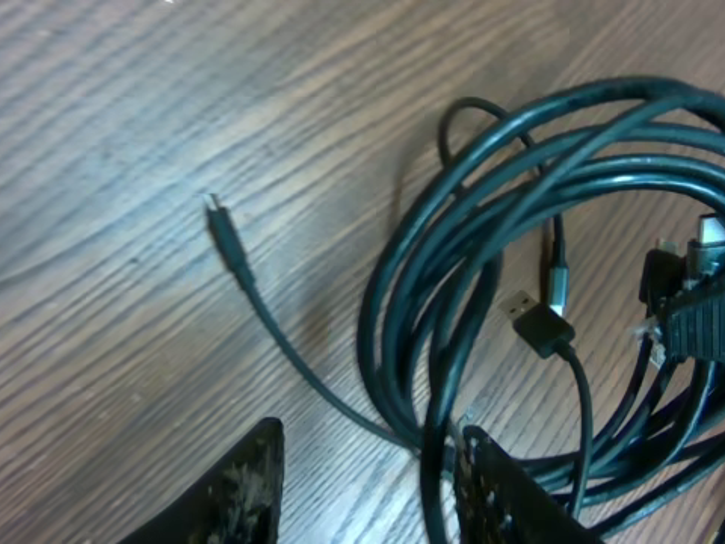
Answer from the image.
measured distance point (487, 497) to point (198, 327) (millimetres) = 163
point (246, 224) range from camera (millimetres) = 217
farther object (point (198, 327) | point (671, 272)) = point (198, 327)
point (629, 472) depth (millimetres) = 141
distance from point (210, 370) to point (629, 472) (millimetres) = 159
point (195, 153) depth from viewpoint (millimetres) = 211
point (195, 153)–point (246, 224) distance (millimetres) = 37
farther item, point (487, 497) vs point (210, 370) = point (210, 370)
